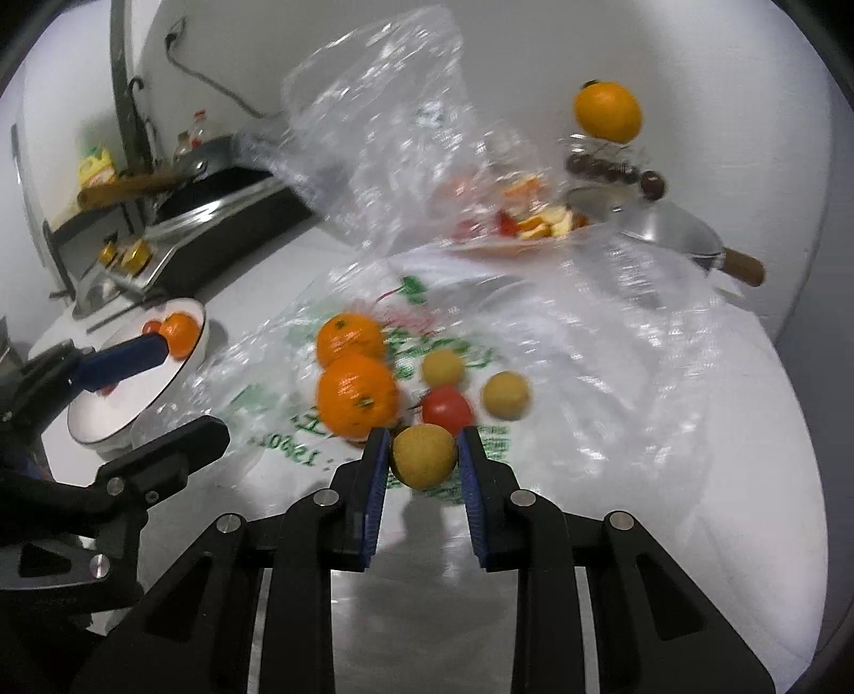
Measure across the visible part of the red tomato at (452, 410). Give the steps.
Actual span ≈ 2.9 cm
Edge pixels: (424, 398), (475, 420)
Span in pixels = √((475 - 424)² + (420 - 398)²) = 56 px
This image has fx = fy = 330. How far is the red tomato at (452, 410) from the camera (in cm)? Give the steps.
Distance from the camera = focal length · actual span / span in pixels = 330 · 2.9 / 56 = 17.1 cm
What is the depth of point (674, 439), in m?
0.100
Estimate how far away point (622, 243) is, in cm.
15.4
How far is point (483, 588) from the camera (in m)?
0.112
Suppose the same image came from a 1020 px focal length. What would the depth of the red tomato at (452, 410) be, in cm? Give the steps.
Distance from the camera = focal length · actual span / span in pixels = 1020 · 2.9 / 56 = 52.8 cm
